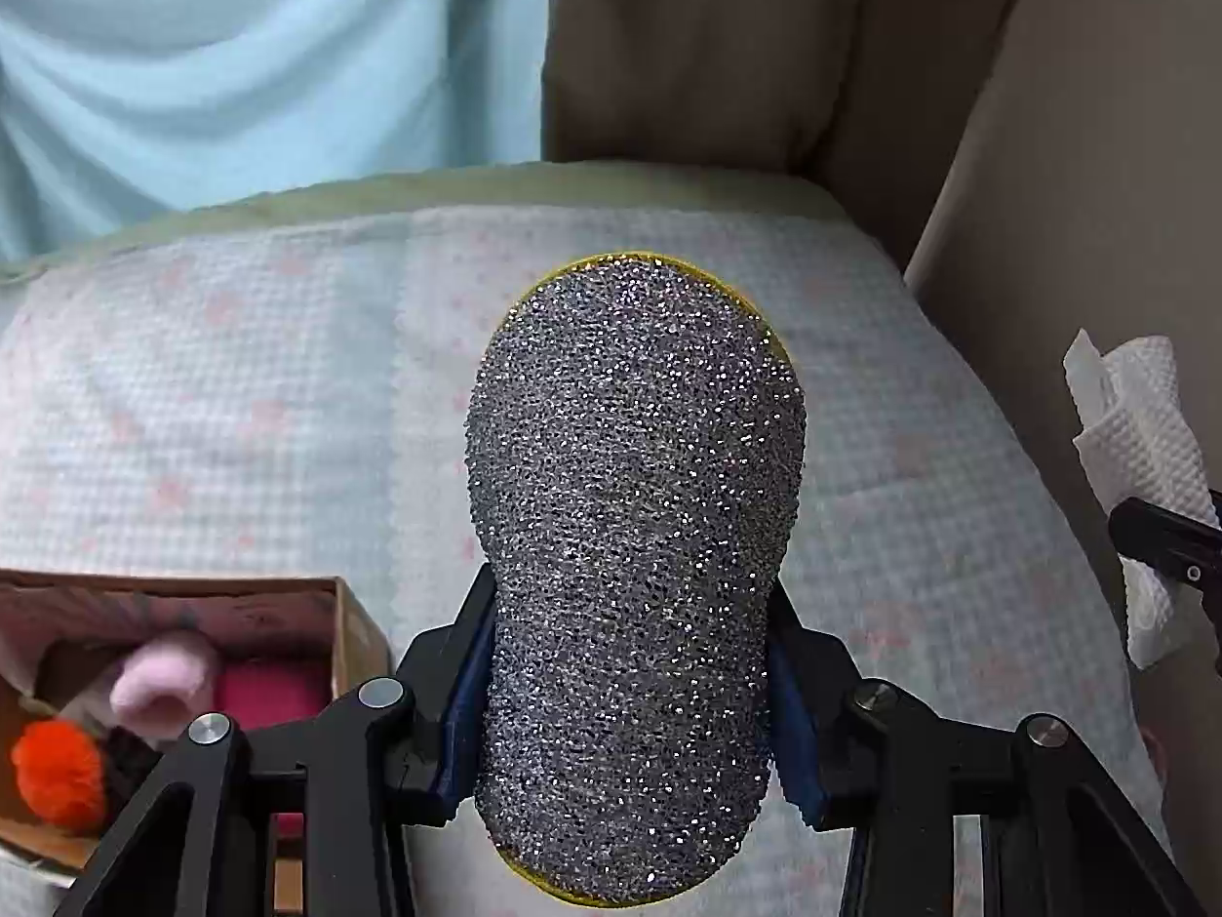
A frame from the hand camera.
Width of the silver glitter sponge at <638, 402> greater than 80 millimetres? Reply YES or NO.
NO
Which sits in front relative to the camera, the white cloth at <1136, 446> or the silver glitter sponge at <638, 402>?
the silver glitter sponge
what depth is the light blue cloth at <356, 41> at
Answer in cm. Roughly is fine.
about 67 centimetres
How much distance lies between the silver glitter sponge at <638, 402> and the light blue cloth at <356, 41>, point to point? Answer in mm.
about 897 millimetres
